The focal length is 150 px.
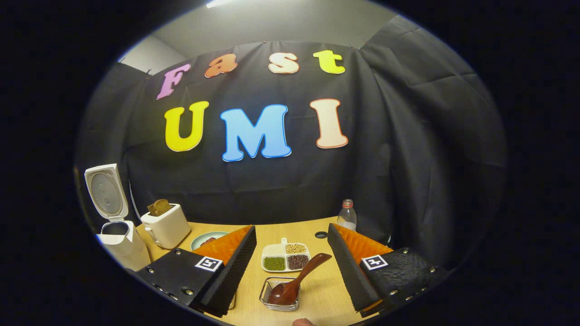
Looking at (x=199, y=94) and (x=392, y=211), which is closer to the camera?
(x=392, y=211)

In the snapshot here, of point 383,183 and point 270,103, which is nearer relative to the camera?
point 383,183

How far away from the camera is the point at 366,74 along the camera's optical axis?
65.9 centimetres

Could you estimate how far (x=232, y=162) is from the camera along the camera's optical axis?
66.8 cm

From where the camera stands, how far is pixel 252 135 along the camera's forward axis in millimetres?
671

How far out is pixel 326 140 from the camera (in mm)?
691

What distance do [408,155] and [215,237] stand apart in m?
0.916

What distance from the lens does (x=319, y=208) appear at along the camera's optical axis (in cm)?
70.2

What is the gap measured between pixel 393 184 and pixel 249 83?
0.950 m

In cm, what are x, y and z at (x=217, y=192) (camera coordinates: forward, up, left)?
(66.5, -15.8, 37.4)

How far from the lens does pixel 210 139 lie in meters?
0.653

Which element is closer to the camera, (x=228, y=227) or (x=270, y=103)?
(x=228, y=227)

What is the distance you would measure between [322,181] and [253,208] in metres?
0.375

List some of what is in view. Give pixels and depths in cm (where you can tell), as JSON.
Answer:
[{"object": "bottle", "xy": [347, 215], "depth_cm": 35.2}, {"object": "wire chopstick holder", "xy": [282, 307]}, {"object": "cooker", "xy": [118, 246]}, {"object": "wooden table", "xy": [324, 294]}, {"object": "white toaster", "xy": [165, 225]}, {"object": "plate", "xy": [199, 242], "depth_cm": 41.9}]

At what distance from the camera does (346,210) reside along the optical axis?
14.11 inches

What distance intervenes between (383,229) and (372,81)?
954 mm

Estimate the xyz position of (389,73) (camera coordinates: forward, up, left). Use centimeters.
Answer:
(54.1, 61.9, -58.1)

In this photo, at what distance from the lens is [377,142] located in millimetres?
625
